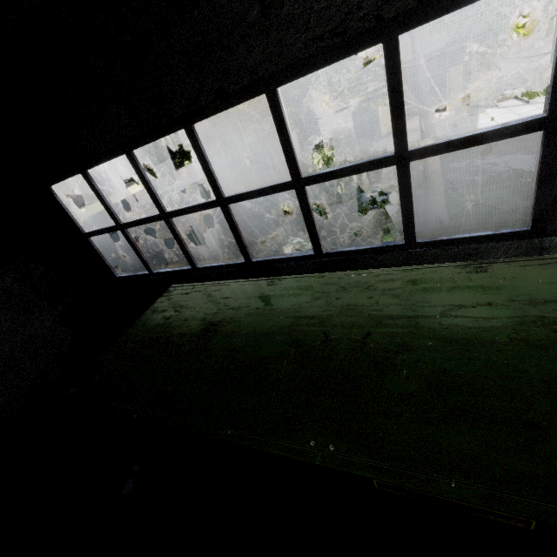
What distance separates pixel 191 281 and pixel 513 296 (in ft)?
16.9

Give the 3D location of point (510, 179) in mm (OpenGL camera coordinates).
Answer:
(7951, 3386, -9547)

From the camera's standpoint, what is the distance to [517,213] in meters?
8.13

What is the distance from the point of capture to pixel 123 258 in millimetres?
12016

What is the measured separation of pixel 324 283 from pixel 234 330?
1.13 meters

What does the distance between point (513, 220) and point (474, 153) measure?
706 centimetres

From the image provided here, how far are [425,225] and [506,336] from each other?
8.44m

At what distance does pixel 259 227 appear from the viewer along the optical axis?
14.6 meters

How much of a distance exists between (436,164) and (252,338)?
327 inches

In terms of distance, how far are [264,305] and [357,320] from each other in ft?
3.64

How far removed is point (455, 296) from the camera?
7.80 ft

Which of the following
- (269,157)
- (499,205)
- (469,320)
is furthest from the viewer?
(269,157)

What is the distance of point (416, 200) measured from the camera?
10.9m

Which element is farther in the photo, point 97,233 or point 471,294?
point 97,233

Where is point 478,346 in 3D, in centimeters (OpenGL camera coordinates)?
(139, -48, -194)

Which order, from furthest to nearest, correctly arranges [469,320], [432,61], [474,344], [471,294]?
[432,61]
[471,294]
[469,320]
[474,344]

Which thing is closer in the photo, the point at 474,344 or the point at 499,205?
the point at 474,344

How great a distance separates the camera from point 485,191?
9.85 metres

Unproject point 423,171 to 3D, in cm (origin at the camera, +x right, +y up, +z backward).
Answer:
(444, 327, -853)

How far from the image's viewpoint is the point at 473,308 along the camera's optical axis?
2213 mm

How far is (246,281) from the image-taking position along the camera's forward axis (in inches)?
150

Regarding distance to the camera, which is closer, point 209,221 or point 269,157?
point 209,221

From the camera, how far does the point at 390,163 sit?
129 inches
